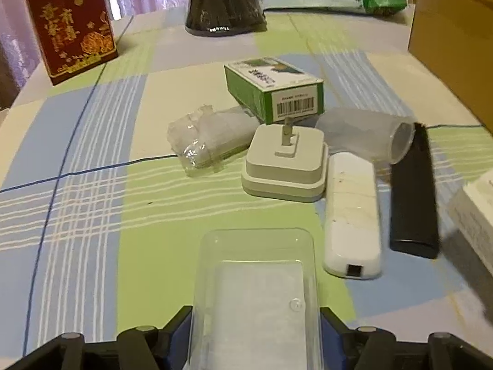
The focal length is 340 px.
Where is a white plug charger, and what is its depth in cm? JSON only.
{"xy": [286, 163], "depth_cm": 23.9}
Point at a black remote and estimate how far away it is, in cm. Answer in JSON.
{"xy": [412, 195], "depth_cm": 24.2}
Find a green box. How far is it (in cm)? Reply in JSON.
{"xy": [275, 92], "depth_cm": 25.4}
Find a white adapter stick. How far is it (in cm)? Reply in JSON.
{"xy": [353, 218], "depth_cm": 22.2}
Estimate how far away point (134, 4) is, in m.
1.138
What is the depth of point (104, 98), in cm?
35.1
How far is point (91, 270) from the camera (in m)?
0.218
